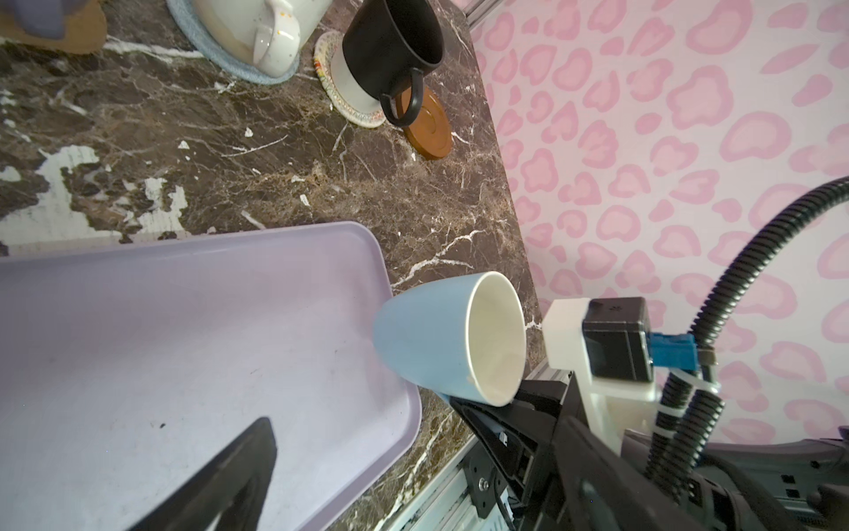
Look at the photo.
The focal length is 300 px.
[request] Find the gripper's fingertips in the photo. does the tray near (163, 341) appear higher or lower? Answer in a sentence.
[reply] In the photo, the tray near (163, 341) appears higher than the gripper's fingertips.
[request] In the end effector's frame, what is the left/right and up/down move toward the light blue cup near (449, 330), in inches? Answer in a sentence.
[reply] To line the gripper up with the light blue cup near (449, 330) in its own frame, it should move 1.0 in right and 1.2 in down.
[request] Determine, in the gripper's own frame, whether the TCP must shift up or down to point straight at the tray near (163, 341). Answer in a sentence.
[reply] In the gripper frame, pointing straight at the tray near (163, 341) requires the gripper to move down.
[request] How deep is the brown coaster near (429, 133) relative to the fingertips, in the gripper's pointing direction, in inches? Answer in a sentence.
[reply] To be level with the brown coaster near (429, 133), the gripper must still advance 16.2 in.
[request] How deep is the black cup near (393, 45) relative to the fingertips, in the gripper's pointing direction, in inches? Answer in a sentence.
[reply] To be level with the black cup near (393, 45), the gripper must still advance 10.4 in.
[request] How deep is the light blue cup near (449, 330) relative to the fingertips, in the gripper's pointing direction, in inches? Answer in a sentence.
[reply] To be level with the light blue cup near (449, 330), the gripper must still advance 3.5 in.
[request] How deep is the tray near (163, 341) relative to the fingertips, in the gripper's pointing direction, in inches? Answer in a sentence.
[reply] To be level with the tray near (163, 341), the gripper must still advance 3.6 in.
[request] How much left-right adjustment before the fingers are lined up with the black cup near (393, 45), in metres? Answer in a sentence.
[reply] To line the gripper up with the black cup near (393, 45), it needs to move 0.014 m left.
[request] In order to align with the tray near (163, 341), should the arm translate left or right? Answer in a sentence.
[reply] With respect to the fingers, the tray near (163, 341) is located on the left.
